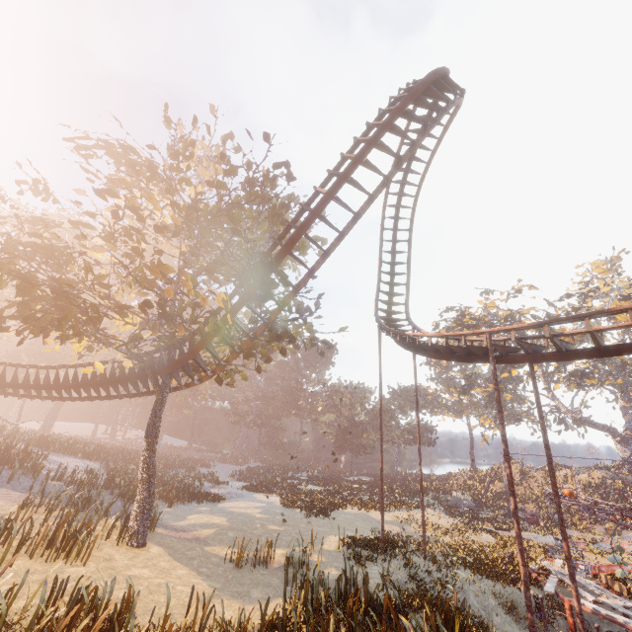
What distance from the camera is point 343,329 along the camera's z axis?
20094mm

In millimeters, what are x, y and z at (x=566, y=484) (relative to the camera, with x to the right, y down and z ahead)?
(28989, 19498, 36594)

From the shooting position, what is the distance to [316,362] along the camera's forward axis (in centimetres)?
6850

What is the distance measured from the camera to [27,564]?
924cm

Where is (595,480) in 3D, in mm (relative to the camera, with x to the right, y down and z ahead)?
(31894, 18731, 36000)

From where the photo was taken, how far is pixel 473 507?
35.4m

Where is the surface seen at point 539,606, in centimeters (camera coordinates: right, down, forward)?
(880, 1145, 1244)

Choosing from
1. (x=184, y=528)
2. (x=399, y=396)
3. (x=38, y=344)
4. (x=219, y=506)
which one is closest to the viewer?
(x=184, y=528)

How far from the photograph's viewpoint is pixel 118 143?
40.8ft

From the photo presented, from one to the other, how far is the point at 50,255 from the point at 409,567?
65.2ft

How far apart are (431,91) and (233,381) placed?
1936 cm

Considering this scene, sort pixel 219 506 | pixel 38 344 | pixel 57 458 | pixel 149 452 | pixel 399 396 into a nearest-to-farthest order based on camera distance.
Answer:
pixel 149 452, pixel 219 506, pixel 57 458, pixel 38 344, pixel 399 396

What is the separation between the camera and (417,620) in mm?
8000

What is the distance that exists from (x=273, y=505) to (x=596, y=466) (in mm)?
43778

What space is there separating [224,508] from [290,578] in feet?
41.2

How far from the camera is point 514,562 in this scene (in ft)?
55.6

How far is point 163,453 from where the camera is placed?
52875 millimetres

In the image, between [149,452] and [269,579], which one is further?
[149,452]

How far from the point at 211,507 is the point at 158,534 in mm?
8708

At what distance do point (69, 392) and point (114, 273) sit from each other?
11345mm

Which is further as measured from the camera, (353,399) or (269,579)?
(353,399)

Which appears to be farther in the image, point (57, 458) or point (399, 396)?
point (399, 396)

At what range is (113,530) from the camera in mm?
13828
